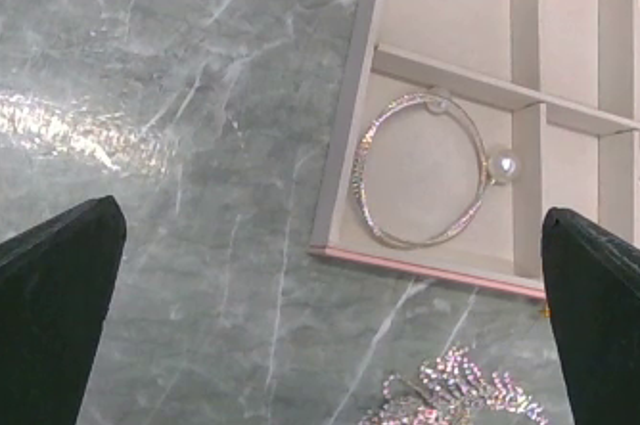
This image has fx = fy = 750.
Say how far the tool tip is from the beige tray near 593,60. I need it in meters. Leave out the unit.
0.266
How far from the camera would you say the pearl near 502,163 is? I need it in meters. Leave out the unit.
0.351
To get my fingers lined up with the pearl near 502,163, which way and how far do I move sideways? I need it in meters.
right: 0.072
